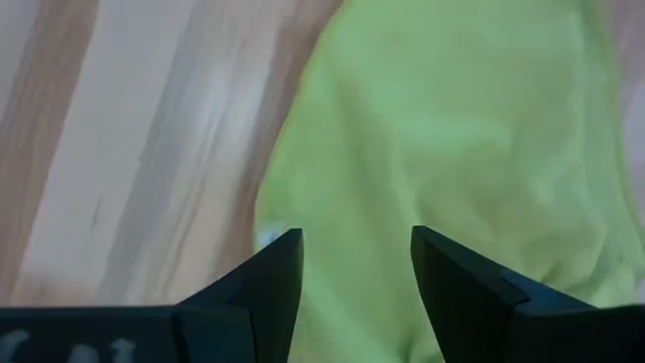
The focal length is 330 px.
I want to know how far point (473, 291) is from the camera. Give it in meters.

Around 0.069 m.

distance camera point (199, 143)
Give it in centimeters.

Around 18.5 cm.

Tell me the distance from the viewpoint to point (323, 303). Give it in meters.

Close to 0.201 m.

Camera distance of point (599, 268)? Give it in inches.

7.4 in from the camera.

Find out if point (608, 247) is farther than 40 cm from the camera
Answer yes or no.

no

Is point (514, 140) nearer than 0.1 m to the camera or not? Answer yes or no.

no

